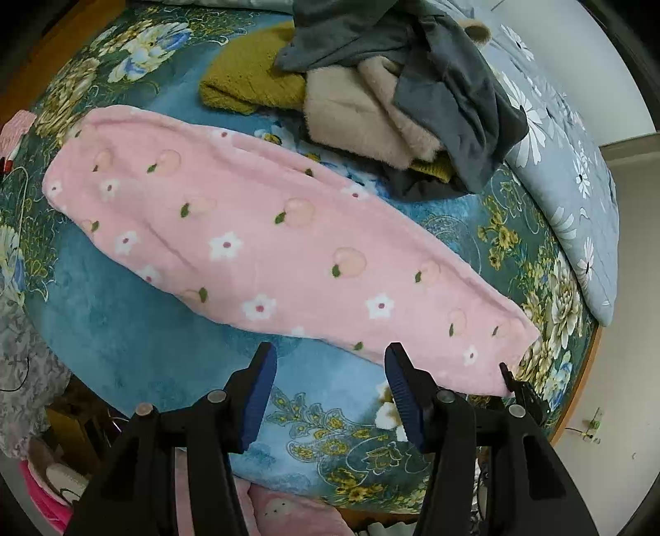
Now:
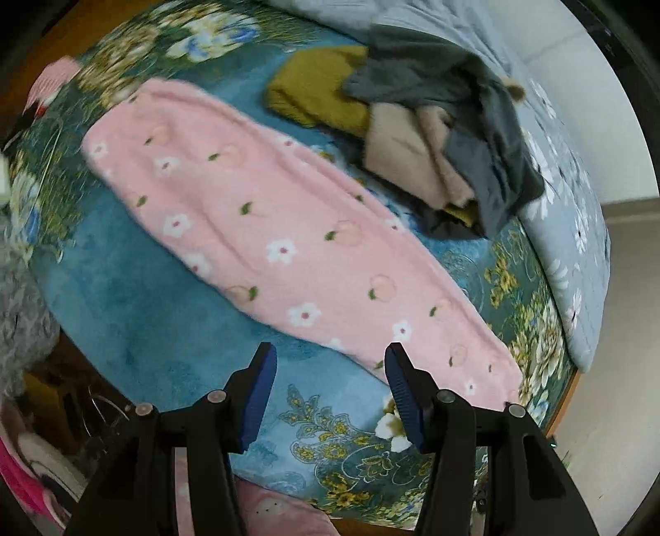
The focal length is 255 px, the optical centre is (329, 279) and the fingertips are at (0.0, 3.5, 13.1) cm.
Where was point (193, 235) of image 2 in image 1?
[140, 248]
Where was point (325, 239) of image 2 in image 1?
[275, 223]
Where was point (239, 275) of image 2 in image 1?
[187, 278]
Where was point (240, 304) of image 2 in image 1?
[196, 308]
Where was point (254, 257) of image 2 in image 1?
[199, 257]
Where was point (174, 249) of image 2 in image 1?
[128, 265]
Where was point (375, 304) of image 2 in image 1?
[342, 281]
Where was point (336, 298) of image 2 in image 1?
[294, 283]
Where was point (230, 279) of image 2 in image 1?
[180, 285]
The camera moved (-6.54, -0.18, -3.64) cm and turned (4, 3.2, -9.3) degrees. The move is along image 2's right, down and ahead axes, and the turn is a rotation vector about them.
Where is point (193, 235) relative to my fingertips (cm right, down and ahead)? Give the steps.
Same point in image 1: (140, 248)
Lens distortion: too large to triangulate
Estimated depth: about 26.8 cm
Right of the camera: about -16.1 cm
Down from the camera: about -5.2 cm
From the fingertips = (right, down, depth) - fingertips = (-16.1, -5.2, 26.8) - (0.0, 3.5, 13.1) = (-16.1, -8.7, 13.7) cm
Would the fingertips close on that exact spot? no
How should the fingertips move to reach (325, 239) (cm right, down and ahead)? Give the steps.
Same point in image 1: (275, 223)
Lens distortion: small
With the camera's turn undone = (275, 223) rotated by (-4, -3.2, 9.3) degrees = (269, 232)
Parallax in x = 269 - 325 = -56 px
Pixels from centre = 269 - 329 = -60 px
Depth = (focal length * move right - pixels from centre * move ahead) / parallax = (255 * (-6.54) - (-60) * (-3.64)) / (-56) = (-1667.7 - 218.4) / (-56) = -1886.1 / (-56) = 33.7 cm
Right of the camera = (x - centre x) * depth / focal length = (325 - 329) * 33.7 / 255 = -0.5 cm
Down from the camera = (y - centre y) * depth / focal length = (239 - 279) * 33.7 / 255 = -5.3 cm
From the fingertips = (right, down, depth) - fingertips = (-0.5, -5.3, 33.7) - (0.0, 3.5, 13.1) = (-0.5, -8.8, 20.6) cm
Would the fingertips close on that exact spot? no
